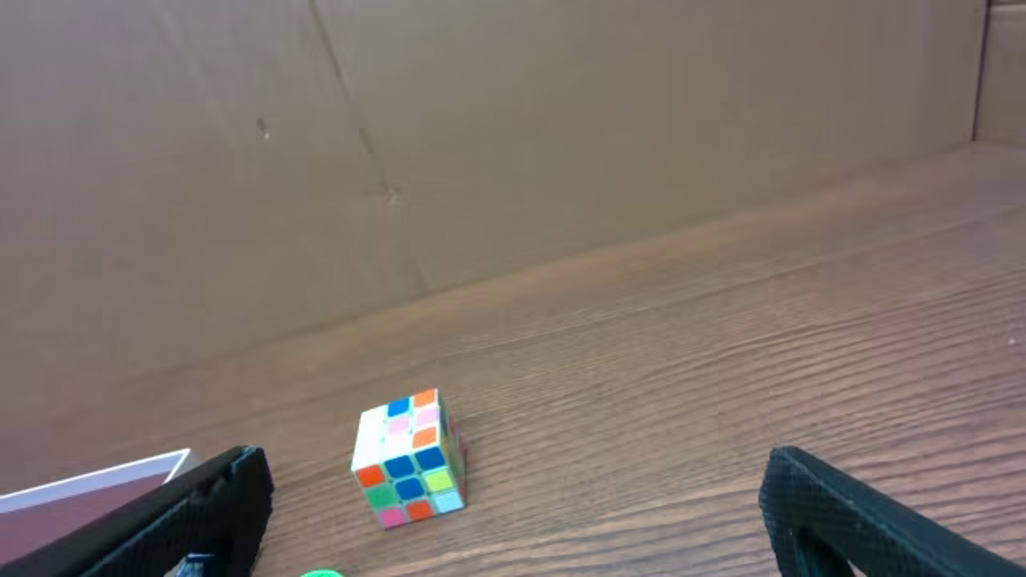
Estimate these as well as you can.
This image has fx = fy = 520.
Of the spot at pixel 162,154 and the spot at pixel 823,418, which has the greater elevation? The spot at pixel 162,154.
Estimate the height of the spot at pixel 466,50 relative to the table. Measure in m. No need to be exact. 0.25 m.
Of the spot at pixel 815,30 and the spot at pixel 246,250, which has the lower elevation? The spot at pixel 246,250.
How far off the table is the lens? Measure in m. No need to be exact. 0.26 m.
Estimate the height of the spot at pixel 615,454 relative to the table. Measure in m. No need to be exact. 0.00 m.
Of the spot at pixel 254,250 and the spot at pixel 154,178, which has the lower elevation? The spot at pixel 254,250.
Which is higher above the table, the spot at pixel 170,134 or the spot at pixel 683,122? The spot at pixel 170,134.
